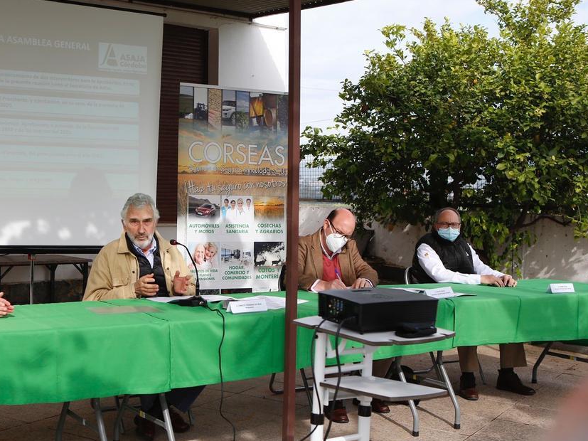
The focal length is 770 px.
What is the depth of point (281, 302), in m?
3.82
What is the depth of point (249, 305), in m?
3.55
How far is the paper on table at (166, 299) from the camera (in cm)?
399.1
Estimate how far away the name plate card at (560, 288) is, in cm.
462.5
